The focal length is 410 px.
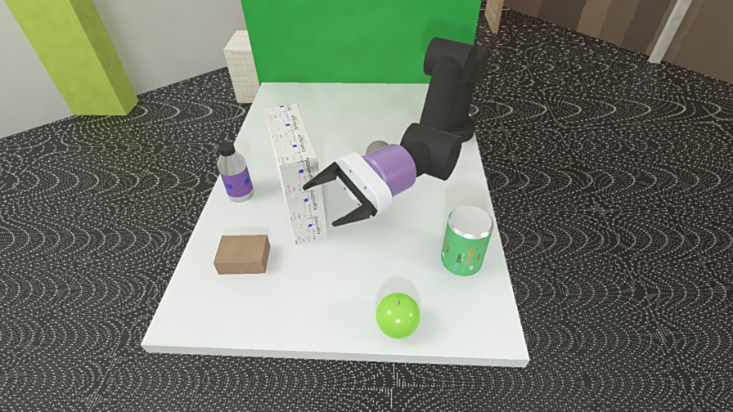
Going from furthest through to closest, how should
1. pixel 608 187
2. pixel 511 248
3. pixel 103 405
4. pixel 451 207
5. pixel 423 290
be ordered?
1. pixel 608 187
2. pixel 511 248
3. pixel 103 405
4. pixel 451 207
5. pixel 423 290

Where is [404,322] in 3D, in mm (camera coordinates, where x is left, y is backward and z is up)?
(-56, -598, -171)

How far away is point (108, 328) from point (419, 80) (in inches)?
54.08

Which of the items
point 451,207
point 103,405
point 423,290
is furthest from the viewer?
point 103,405

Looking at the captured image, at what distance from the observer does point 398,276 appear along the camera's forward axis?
723mm

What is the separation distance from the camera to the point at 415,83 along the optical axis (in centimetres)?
120.9

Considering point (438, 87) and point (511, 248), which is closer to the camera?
point (438, 87)

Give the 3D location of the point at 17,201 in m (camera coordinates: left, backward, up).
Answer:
(1.657, -1.935, 0.021)

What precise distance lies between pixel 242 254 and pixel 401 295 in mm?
292

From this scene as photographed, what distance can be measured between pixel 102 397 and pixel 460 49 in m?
1.451

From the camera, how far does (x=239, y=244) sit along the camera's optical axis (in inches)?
28.97

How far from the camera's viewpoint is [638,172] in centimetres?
201.3

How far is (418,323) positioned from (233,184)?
46.3 cm

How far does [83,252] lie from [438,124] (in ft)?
5.578

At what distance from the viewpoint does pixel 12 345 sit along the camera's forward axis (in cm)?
141.8

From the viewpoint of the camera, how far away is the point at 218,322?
66.4 cm

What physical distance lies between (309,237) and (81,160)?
1.984 metres

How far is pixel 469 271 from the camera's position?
0.707m

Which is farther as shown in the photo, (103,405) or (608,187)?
(608,187)

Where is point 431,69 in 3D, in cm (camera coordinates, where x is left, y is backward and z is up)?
(-12.8, -79.9, 26.9)

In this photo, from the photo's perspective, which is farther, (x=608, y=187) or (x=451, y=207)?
(x=608, y=187)

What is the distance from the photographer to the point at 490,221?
26.17 inches

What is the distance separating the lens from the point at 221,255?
71.8 cm
